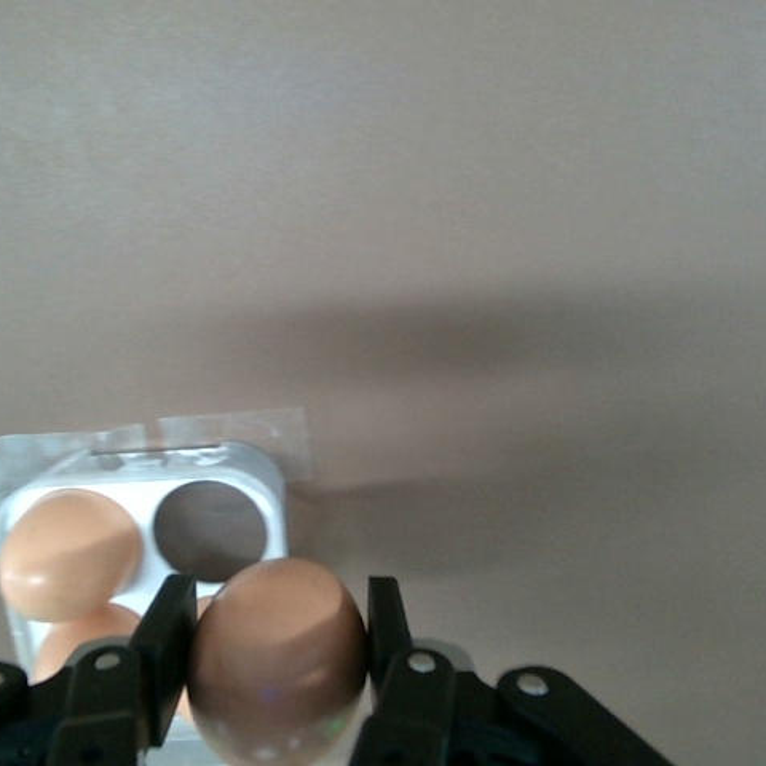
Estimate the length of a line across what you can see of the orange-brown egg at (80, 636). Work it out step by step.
Real size ≈ 3.6 cm
Opposite edges: (35, 659), (131, 611)
Apparent size = sqrt((131 - 35)^2 + (659 - 611)^2) = 107 px
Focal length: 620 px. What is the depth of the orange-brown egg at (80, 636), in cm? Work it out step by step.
Depth = focal length * real size / apparent size = 620 * 3.6 / 107 = 20.9 cm
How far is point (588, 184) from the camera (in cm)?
22.1
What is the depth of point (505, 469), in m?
0.246
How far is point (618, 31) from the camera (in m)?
0.209
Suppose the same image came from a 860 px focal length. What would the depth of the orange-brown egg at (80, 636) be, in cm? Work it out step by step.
Depth = focal length * real size / apparent size = 860 * 3.6 / 107 = 28.9 cm
